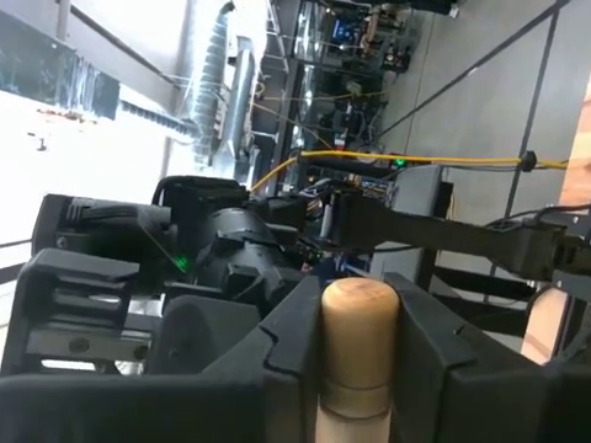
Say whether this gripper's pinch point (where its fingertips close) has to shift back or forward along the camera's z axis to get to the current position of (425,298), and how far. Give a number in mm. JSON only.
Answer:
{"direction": "back", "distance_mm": 22}

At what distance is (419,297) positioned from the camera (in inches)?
3.45

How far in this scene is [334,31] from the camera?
6127mm

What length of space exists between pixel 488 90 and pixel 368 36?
3.357 m

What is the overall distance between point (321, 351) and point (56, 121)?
314.8cm

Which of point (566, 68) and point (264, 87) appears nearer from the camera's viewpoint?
point (566, 68)

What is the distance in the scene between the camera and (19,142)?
2470mm

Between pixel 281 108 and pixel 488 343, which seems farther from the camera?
pixel 281 108

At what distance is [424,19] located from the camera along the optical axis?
598.1 centimetres

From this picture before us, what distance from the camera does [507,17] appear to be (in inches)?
123.50

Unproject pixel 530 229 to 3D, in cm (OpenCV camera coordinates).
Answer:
(31.8, 1.1, 52.4)

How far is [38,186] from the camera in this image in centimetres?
271.8

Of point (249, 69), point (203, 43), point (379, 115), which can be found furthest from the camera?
point (379, 115)

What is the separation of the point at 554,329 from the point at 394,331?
27.60 inches

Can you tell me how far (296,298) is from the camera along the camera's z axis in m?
0.086

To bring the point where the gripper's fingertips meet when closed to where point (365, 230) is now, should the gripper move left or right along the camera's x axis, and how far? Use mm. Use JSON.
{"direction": "right", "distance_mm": 76}

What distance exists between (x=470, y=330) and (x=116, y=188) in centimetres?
399.0

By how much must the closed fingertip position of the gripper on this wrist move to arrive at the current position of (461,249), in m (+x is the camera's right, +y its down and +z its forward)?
(0.212, 0.019, 0.427)

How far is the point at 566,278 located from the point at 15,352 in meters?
0.694

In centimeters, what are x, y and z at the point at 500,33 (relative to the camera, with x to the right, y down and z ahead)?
(169.8, -155.3, 321.7)

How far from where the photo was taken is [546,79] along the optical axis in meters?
2.427

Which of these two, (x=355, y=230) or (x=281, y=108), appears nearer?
(x=355, y=230)

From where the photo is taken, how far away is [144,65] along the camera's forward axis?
12.864 feet

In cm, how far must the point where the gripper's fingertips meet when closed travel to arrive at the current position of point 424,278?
99.3

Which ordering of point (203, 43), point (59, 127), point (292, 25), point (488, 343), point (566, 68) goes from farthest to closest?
point (292, 25)
point (203, 43)
point (59, 127)
point (566, 68)
point (488, 343)

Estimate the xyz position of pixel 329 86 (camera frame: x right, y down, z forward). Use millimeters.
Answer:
(559, -2200, 6510)

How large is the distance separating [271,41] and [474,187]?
404.3cm
